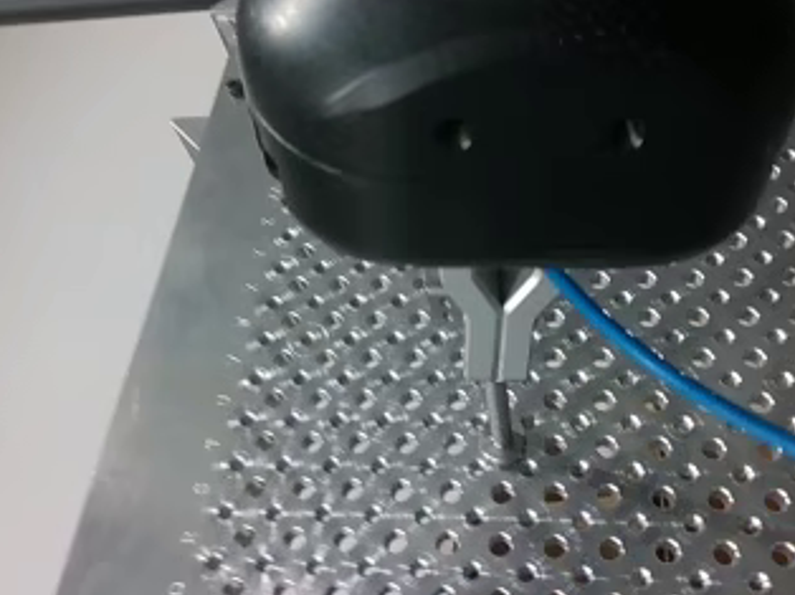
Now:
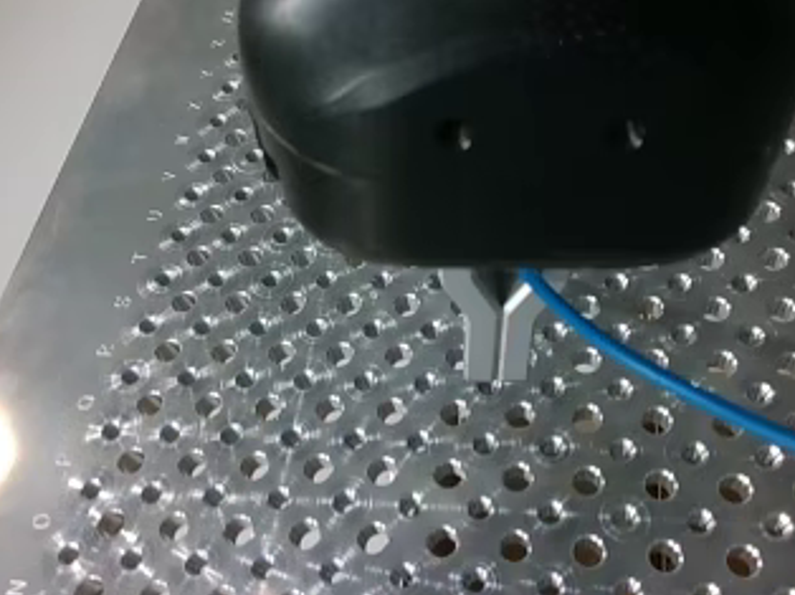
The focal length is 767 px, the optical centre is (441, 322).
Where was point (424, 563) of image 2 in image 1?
out of view
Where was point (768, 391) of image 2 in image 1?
[768, 581]
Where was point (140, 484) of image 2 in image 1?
out of view
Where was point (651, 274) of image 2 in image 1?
[665, 465]
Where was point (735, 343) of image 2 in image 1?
[739, 534]
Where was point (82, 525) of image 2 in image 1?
out of view
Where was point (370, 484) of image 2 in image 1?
out of view
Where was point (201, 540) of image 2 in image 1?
out of view
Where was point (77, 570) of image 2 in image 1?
out of view
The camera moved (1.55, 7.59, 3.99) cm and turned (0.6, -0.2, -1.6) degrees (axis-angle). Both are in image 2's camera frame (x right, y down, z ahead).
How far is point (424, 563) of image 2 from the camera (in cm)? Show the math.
In image 1: out of view, so can't triangulate
Depth ≈ 21.4 cm
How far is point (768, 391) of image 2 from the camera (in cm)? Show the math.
In image 1: (768, 581)
Lens distortion: small
Corrected for the turn = (768, 581) rotated by (-0.6, 0.2, 1.6) degrees = (765, 600)
Parallax in y = 600 - 391 = 209 px
Pixels from centre = 600 - 322 = 278 px
Depth = (focal length × move down - pixels from centre × move ahead) / parallax = (767 × 7.59 - 278 × 3.99) / 209 = (5821.53 - 1109.22) / 209 = 4712.31 / 209 = 22.5 cm
